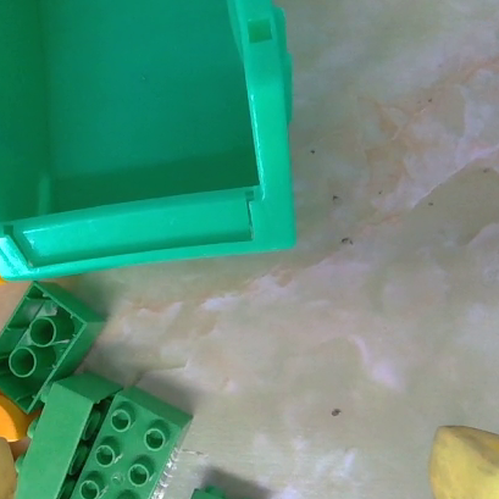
Moving straight along its axis, the tool tip reaches the level of the empty green bin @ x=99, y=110 after 167 millimetres.
The up/down move of the end effector in its own frame that lines it up with the empty green bin is 46 millimetres up.
Relative to my fingers, the empty green bin is on my left.
